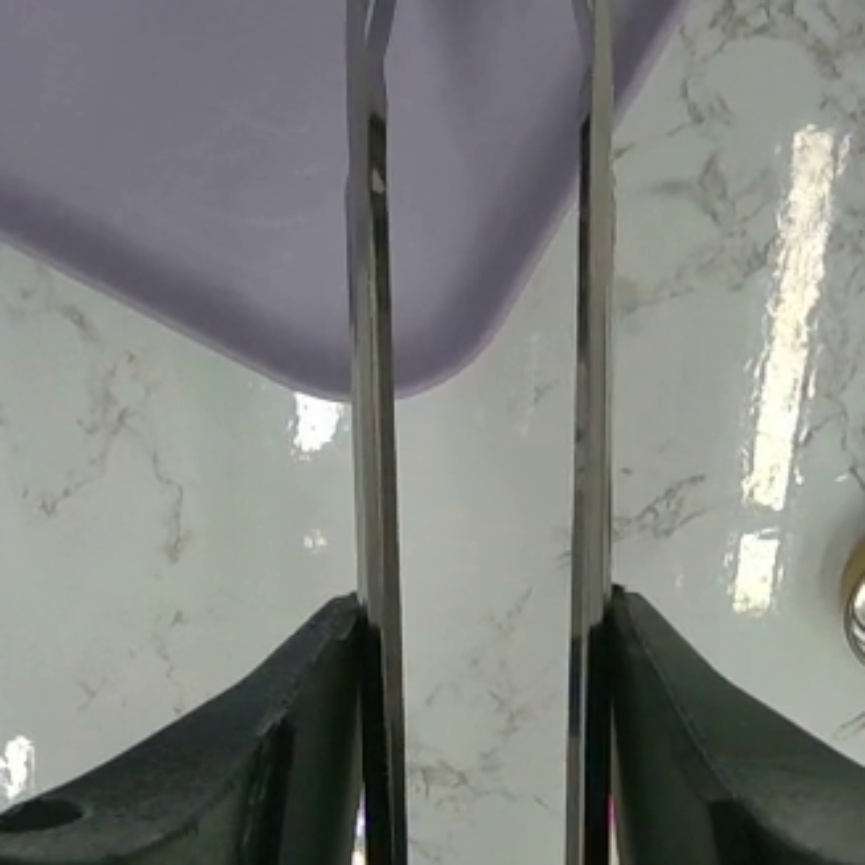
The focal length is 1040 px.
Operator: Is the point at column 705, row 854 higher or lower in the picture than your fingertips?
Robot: Lower.
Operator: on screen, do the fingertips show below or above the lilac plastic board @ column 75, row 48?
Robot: Below.
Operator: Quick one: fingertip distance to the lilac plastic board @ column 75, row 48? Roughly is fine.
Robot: Approx. 6 inches.
